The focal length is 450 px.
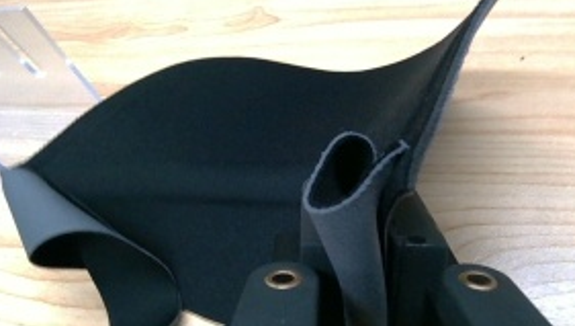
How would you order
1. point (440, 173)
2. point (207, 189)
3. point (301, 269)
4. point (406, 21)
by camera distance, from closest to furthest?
point (301, 269) → point (440, 173) → point (207, 189) → point (406, 21)

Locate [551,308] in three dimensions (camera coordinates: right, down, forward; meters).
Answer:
(0.080, 0.044, 0.125)

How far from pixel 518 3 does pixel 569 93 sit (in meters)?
0.071

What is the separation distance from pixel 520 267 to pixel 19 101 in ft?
0.960

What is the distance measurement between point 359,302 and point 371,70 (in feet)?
0.546

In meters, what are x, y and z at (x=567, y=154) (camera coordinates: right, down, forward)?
(0.104, -0.003, 0.158)

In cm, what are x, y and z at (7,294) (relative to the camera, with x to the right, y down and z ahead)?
(-12.2, 5.7, 19.9)

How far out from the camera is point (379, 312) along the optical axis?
0.248 feet

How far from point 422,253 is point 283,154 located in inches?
5.09

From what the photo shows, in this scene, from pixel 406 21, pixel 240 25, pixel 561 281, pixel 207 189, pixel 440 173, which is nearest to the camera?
pixel 561 281

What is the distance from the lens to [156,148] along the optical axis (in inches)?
8.55

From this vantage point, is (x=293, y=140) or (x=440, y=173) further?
(x=293, y=140)

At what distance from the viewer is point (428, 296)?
0.075 meters

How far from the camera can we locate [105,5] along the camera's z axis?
37.9 centimetres

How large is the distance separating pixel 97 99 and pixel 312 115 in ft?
0.430

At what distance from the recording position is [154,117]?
225mm

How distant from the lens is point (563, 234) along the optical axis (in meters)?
0.139

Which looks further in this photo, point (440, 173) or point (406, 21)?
point (406, 21)

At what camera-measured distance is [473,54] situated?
0.682 ft

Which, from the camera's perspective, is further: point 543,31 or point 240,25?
point 240,25

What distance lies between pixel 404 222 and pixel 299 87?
0.147 metres

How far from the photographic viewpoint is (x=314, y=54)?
0.249 metres

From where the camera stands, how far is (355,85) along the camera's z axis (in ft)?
0.710
